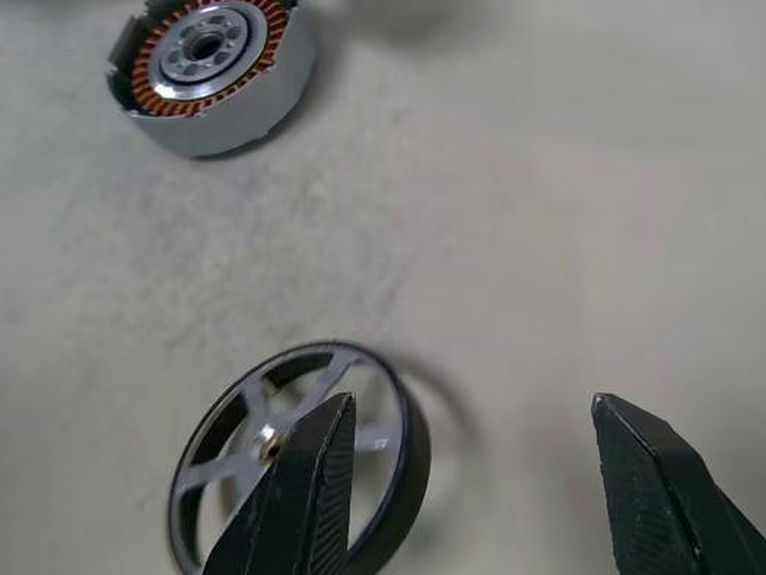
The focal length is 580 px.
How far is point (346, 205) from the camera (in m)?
0.211
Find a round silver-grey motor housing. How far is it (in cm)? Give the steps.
Position in the image: (212, 64)
Endpoints: (111, 67), (312, 67)
Span in pixels = 312 − 111 = 201 px
Physical span ≈ 8.5 cm
Depth = focal length × physical span ÷ span in pixels = 580 × 8.5 ÷ 201 = 24.5 cm
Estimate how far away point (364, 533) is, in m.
0.132
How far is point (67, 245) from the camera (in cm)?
22.8
